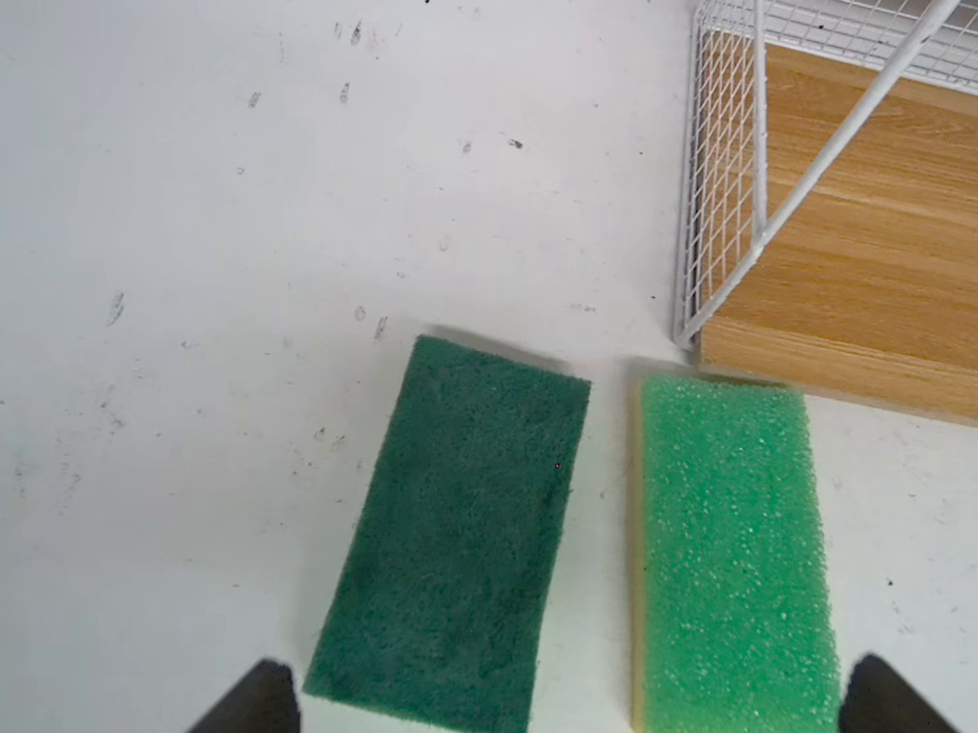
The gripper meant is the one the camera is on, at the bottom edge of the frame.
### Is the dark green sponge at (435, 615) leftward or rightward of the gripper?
left

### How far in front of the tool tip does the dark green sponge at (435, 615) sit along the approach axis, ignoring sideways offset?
8.5 centimetres

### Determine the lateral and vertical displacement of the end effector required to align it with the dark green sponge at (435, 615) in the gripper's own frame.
3.9 centimetres left, 8.7 centimetres down

